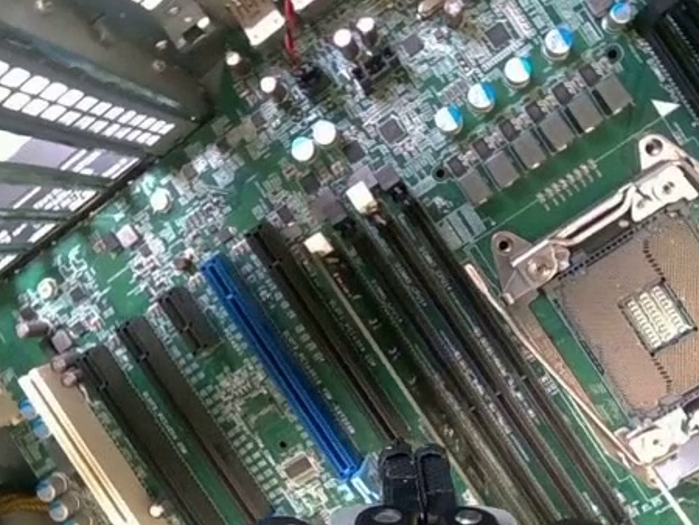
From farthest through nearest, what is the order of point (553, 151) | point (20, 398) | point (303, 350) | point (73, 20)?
point (20, 398) → point (303, 350) → point (553, 151) → point (73, 20)

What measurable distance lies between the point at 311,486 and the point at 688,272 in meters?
0.150

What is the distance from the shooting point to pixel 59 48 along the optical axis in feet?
0.472

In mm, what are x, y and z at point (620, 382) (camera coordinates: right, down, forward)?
(90, 40, 198)

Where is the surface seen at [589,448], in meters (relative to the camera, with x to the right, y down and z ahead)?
(0.082, 0.063, 0.202)

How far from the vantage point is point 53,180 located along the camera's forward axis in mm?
197

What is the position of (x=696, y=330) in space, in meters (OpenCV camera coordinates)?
(0.113, 0.022, 0.193)

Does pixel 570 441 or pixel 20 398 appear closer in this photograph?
pixel 570 441

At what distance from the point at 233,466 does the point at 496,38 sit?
17.6 cm

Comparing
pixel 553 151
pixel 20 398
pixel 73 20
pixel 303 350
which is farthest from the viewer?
pixel 20 398

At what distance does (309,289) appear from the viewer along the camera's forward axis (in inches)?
8.40

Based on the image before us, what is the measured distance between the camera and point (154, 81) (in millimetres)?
189

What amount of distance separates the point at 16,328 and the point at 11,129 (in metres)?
0.101

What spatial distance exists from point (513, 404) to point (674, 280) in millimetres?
66

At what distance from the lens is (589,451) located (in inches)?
7.96

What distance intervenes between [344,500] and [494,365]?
0.075 meters

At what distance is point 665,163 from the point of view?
0.621ft

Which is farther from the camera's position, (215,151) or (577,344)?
(215,151)

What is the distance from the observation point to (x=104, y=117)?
0.177m

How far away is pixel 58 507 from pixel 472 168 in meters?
0.201

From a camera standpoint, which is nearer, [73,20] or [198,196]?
[73,20]

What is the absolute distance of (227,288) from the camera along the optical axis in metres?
0.216

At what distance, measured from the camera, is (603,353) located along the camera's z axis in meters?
0.199
